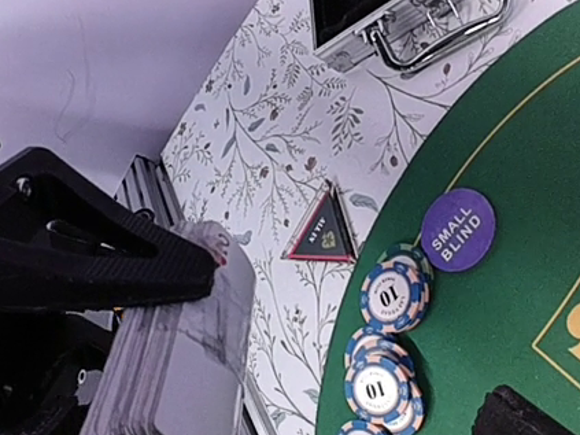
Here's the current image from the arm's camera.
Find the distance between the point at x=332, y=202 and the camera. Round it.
32 centimeters
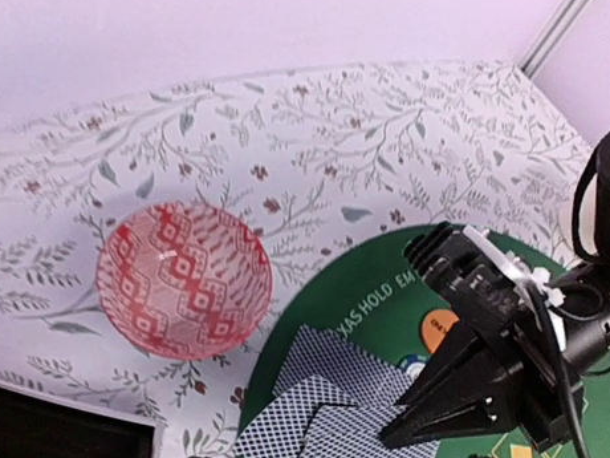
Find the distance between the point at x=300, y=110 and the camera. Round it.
50 centimeters
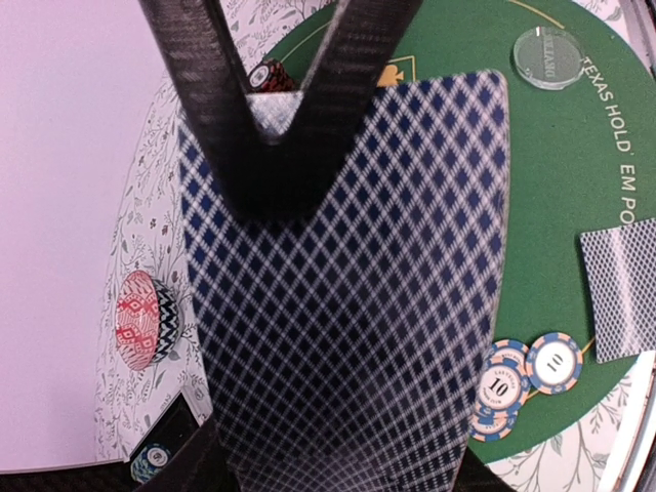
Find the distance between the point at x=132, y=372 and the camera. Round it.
44 centimeters
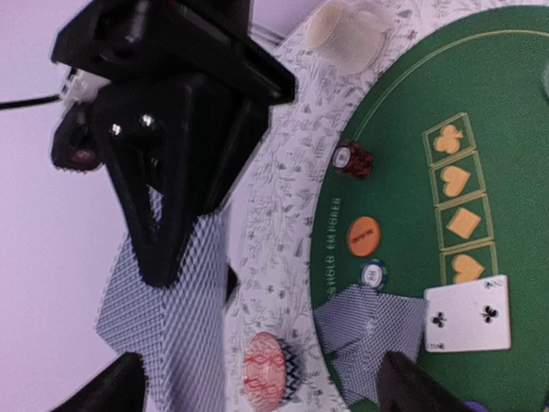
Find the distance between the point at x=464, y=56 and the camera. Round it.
29 centimeters
